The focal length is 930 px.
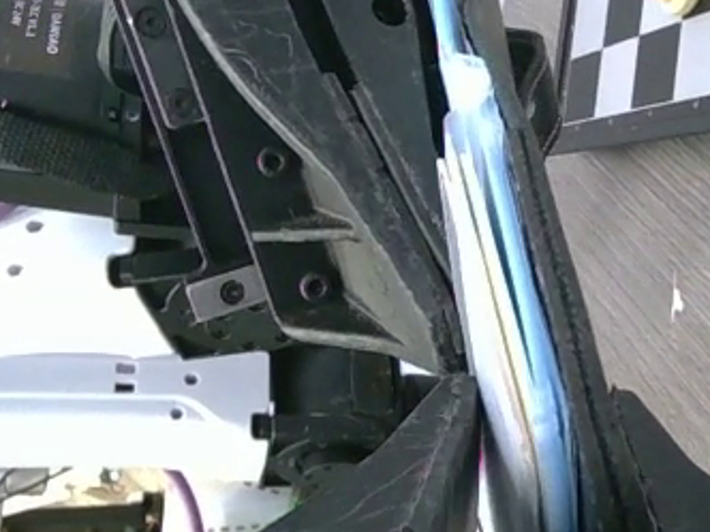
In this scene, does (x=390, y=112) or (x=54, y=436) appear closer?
(x=390, y=112)

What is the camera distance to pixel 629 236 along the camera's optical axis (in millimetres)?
441

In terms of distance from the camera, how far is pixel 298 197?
216mm

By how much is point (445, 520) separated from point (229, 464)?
0.37 metres

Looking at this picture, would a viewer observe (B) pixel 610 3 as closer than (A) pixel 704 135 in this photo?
No

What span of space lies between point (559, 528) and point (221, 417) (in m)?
0.36

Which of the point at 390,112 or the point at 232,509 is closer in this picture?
the point at 390,112

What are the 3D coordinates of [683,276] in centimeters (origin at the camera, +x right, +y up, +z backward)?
(14.5, -0.4, -39.2)

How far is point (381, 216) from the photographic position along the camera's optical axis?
0.17 metres

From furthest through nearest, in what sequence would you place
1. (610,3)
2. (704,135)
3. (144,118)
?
(610,3)
(704,135)
(144,118)

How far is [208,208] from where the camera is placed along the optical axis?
0.23 m

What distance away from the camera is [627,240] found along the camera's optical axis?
44.3 cm

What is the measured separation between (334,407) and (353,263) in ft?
0.94

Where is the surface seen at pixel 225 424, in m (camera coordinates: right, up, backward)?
(-0.058, -0.075, -0.456)

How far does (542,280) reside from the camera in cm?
12.3

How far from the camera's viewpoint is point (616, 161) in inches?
18.19

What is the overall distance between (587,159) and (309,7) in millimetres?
324

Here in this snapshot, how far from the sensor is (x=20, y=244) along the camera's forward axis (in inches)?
14.25

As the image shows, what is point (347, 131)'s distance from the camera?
0.18m

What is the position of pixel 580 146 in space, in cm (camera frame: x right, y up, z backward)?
(11.5, 6.1, -46.1)

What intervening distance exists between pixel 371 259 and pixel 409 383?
33.8cm

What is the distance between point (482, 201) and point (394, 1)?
3.33 inches

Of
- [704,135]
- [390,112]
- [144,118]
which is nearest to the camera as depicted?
[390,112]
